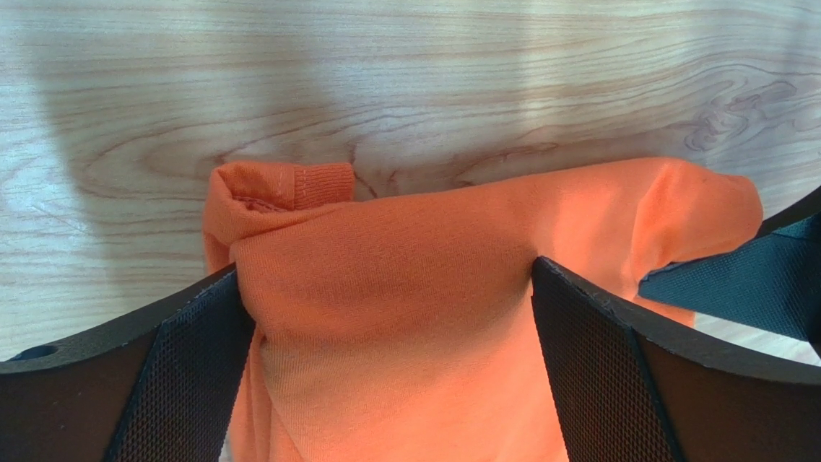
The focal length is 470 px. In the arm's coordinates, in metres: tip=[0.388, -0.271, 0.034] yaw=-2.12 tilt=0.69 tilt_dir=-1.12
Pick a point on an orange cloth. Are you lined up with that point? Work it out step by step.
Orange cloth: at (396, 377)
Where the gripper would land if it went straight down: (395, 267)
Gap right in the image ~ -0.009 m
Gap up in the image ~ -0.023 m
Image right, in the arm's axes = (cos(yaw), sin(yaw)) = (cos(-2.12), sin(-2.12)) = (-0.522, -0.853)
Image up, in the arm's axes = (-sin(yaw), cos(yaw)) = (0.853, -0.522)
Move = gap right * image right + gap up * image up = -0.009 * (-0.522, -0.853) + (-0.023) * (0.853, -0.522) = (-0.015, 0.020) m
Target = tip + move = (0.388, -0.271) + (-0.015, 0.020) = (0.373, -0.251) m
Distance to move = sqrt((-0.015)**2 + 0.020**2) = 0.025 m
Lined up (within 0.02 m)? 0.025 >= 0.02, so no
